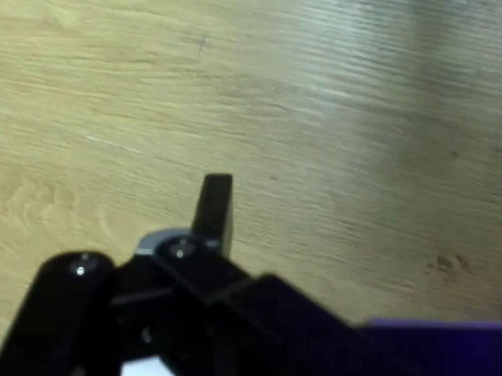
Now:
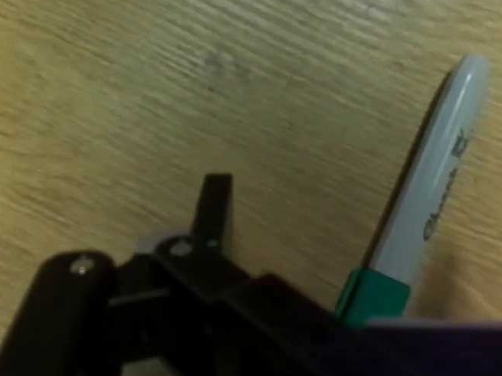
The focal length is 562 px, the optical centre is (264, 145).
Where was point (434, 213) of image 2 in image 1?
out of view
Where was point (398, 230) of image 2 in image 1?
out of view
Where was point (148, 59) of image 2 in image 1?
[399, 266]
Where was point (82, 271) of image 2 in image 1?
on the gripper
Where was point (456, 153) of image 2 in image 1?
out of view
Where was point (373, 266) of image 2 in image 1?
out of view
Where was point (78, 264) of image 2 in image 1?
on the gripper
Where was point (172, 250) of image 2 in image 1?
on the gripper
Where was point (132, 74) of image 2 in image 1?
[392, 278]
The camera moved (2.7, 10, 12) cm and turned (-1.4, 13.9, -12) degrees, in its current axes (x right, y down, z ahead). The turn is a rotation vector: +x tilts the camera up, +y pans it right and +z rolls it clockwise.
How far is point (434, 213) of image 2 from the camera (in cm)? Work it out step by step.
Match in image 1: out of view, so can't triangulate
Estimated depth ~ 19.4 cm
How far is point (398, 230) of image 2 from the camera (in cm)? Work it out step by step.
Match in image 1: out of view, so can't triangulate
Estimated depth ~ 19.3 cm
